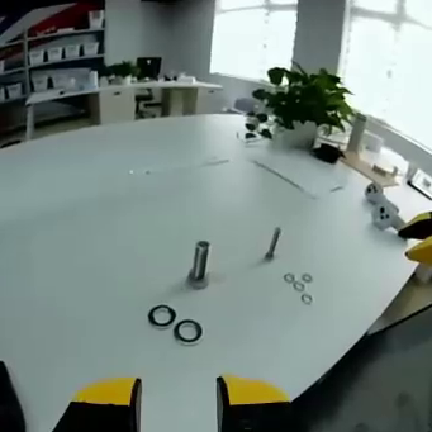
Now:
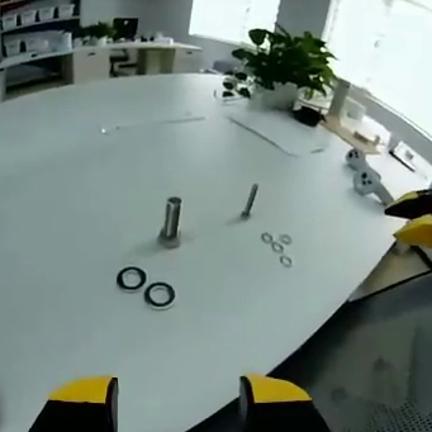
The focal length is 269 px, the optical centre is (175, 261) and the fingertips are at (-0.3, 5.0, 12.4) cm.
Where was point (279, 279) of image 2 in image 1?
[300, 316]
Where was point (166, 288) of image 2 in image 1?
[194, 325]
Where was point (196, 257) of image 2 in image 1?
[224, 297]
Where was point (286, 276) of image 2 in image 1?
[307, 313]
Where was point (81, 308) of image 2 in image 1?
[113, 341]
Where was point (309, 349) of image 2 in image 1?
[330, 381]
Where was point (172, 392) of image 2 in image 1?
[197, 421]
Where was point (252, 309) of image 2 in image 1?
[275, 345]
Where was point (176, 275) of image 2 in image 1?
[204, 313]
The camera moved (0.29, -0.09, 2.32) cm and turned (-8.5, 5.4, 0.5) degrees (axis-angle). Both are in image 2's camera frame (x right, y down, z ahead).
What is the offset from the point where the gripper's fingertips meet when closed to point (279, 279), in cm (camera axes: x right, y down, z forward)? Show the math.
Match in image 1: (300, 316)
Lens distortion: too large to triangulate
Estimated depth ≈ 33.9 cm
Right of the camera ≈ 13.9 cm
Down from the camera ≈ 2.4 cm
Offset = (right, down, depth) - fingertips = (13.9, 2.4, 33.9) - (-0.3, 5.0, 12.4) = (14.2, -2.6, 21.5) cm
Between the fingers? no
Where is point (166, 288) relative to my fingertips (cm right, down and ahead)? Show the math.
Match in image 1: (194, 325)
Lens distortion: small
With the camera's turn undone = (194, 325) rotated by (8.5, -5.4, -0.5) degrees = (169, 284)
Disparity in y = 284 - 288 = -4 px, too small to triangulate
Estimated depth ≈ 31.3 cm
Right of the camera = (x - centre x) · depth / focal length = (166 - 175) · 31.3 / 269 = -1.0 cm
Down from the camera = (y - centre y) · depth / focal length = (288 - 261) · 31.3 / 269 = 3.1 cm
Offset = (right, down, depth) - fingertips = (-1.0, 3.1, 31.3) - (-0.3, 5.0, 12.4) = (-0.7, -1.9, 18.9) cm
Between the fingers? no
